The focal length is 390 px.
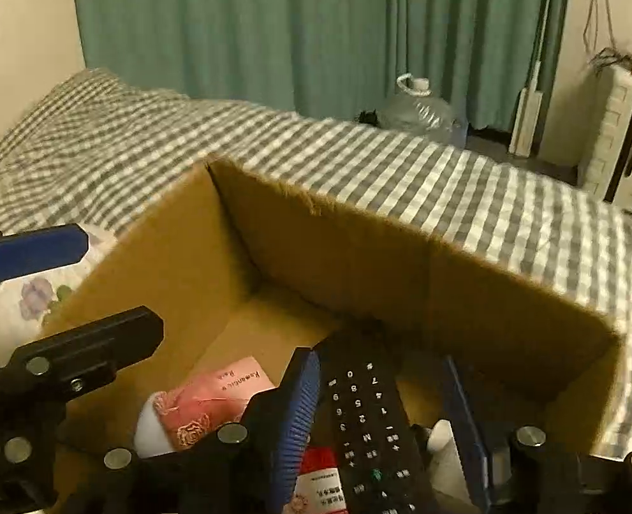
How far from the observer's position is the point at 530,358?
0.15 metres

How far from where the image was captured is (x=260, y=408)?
9.1 cm

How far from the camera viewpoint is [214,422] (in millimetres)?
195

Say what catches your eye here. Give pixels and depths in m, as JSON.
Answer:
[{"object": "black remote control", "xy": [382, 455], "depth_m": 0.162}]

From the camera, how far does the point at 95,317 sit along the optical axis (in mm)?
175

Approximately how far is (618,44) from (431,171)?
65.40 inches

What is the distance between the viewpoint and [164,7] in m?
0.92

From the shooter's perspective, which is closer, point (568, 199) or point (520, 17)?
point (568, 199)

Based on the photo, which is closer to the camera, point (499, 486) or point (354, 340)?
point (499, 486)

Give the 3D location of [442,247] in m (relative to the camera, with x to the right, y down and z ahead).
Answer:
(0.048, -0.004, 0.145)

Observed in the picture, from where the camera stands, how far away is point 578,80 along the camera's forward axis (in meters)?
1.38

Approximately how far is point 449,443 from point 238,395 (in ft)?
0.38

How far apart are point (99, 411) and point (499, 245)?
286 millimetres

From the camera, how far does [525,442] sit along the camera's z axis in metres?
0.07

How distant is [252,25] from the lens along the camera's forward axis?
45.81 inches

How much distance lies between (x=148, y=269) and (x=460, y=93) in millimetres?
2030

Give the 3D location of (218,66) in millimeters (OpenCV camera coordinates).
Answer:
(-342, -619, 1166)

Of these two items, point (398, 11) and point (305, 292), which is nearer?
point (305, 292)
